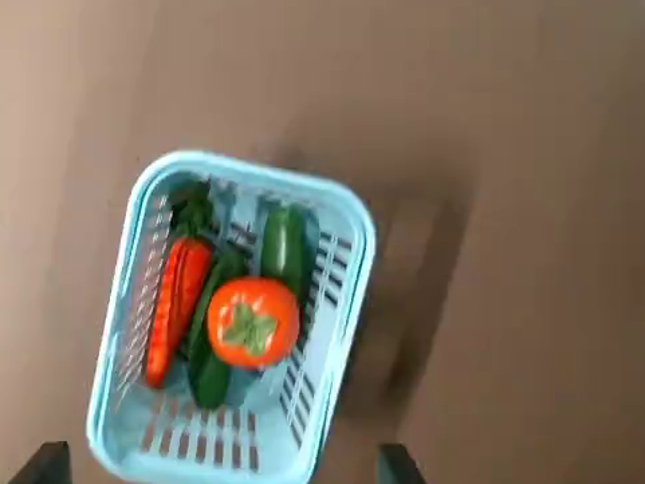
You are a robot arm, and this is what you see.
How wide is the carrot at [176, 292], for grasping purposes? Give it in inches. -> 1.4
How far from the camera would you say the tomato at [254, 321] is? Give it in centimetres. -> 48.5
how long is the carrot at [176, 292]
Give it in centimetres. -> 16.2
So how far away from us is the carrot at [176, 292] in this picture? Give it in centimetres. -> 52.7
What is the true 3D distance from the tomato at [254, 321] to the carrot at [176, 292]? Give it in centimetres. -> 9.3
